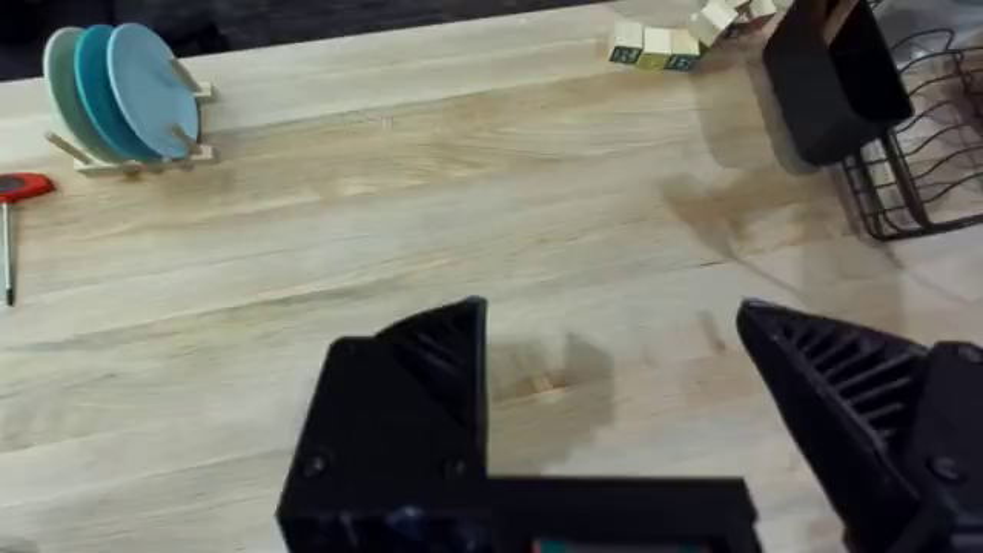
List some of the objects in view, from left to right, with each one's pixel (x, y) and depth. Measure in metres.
green plate: [59, 51], 0.454 m
blue plate: [99, 100], 0.459 m
blue plate: [151, 97], 0.499 m
wooden alphabet block: [627, 37], 0.599 m
wooden alphabet block: [670, 49], 0.598 m
wooden alphabet block: [741, 26], 0.626 m
black utensil holder: [836, 99], 0.495 m
black wire dish rack: [923, 174], 0.618 m

